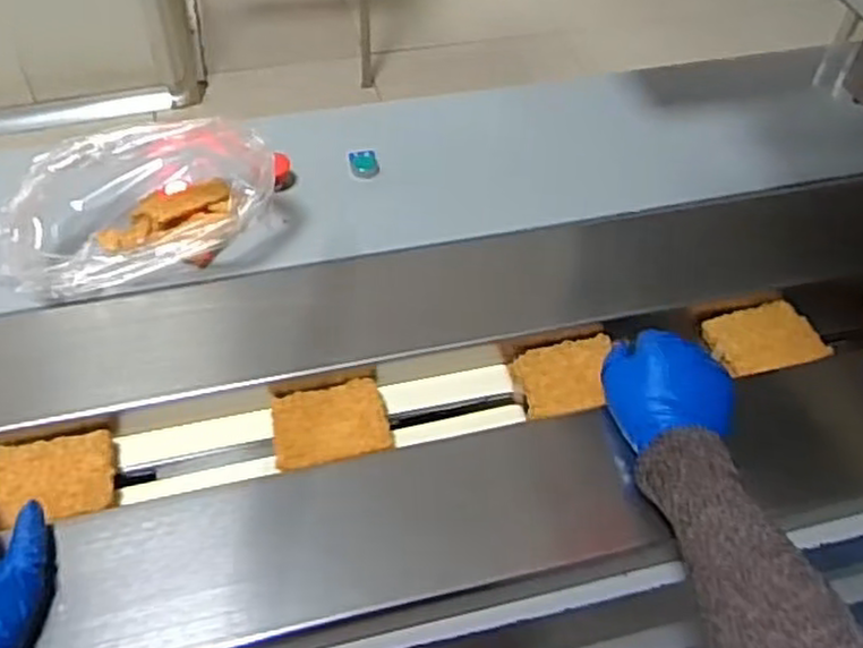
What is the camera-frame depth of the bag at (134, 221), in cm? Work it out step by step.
Opposite edges: (0, 244), (274, 166)
True size parallel to the image plane ≈ 27.2 cm
Size in the image = √((274 − 0)² + (244 − 166)²) = 285 px
Focal length ≈ 810 px
Depth = focal length × true size / size in the image = 810 × 27.2 / 285 = 77.3 cm
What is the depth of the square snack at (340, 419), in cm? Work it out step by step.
Opposite edges: (273, 438), (387, 412)
True size parallel to the image plane ≈ 9.5 cm
Size in the image = √((387 − 273)² + (438 − 412)²) = 117 px
Depth = focal length × true size / size in the image = 810 × 9.5 / 117 = 65.8 cm
